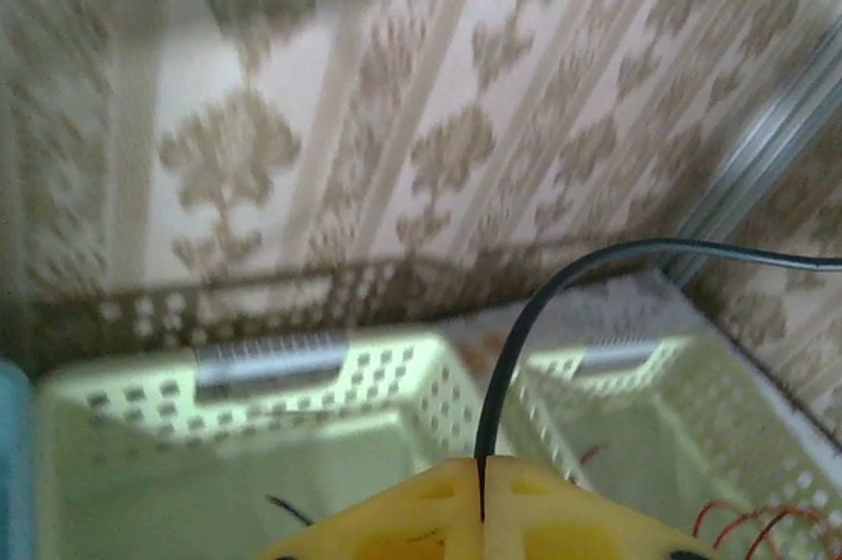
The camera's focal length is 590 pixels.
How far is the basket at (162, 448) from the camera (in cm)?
27.9
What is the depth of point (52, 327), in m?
0.297
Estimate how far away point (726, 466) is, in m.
0.481
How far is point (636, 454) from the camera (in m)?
0.469
